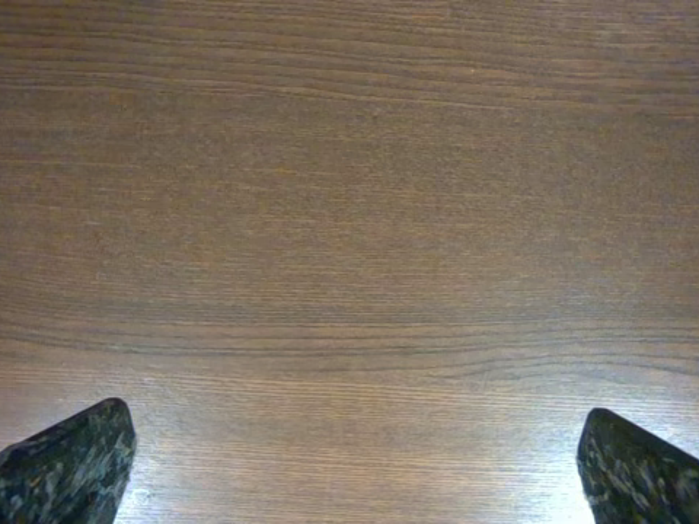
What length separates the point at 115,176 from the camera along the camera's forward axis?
0.980ft

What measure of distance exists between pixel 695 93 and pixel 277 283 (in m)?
0.28

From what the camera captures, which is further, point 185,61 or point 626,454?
point 185,61

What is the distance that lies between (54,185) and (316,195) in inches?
6.47

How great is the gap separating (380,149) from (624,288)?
0.18 meters

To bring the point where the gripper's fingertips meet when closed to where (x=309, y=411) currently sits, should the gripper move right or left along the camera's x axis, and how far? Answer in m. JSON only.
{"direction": "left", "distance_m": 0.028}

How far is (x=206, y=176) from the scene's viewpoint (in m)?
0.30

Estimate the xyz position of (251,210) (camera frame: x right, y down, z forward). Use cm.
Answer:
(-6.1, -3.2, 29.7)

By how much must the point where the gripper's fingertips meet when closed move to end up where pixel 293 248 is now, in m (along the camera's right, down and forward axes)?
(-0.037, -0.043, 0.203)

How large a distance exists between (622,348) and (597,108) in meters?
0.15

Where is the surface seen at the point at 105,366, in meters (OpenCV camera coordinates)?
(-0.157, 0.067, 0.309)

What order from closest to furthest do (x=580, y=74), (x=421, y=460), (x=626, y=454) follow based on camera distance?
(x=626, y=454) → (x=580, y=74) → (x=421, y=460)

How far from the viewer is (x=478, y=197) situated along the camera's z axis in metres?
0.29

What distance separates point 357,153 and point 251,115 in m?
0.07

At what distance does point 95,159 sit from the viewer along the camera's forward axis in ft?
0.98

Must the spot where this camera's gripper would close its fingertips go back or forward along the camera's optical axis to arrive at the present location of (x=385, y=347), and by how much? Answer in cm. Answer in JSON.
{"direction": "forward", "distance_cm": 20.6}

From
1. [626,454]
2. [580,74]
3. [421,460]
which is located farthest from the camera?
[421,460]

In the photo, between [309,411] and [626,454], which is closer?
[626,454]

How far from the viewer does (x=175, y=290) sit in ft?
0.99

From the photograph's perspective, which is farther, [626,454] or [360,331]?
[360,331]

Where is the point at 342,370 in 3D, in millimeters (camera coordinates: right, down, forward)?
(-4, 69, 303)

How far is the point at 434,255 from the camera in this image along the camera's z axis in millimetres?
295

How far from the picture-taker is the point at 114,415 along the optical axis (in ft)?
0.29

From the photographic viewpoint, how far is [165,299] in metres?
0.30

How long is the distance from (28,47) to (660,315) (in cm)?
42.8

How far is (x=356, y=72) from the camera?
288 millimetres

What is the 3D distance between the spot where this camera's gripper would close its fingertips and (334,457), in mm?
233
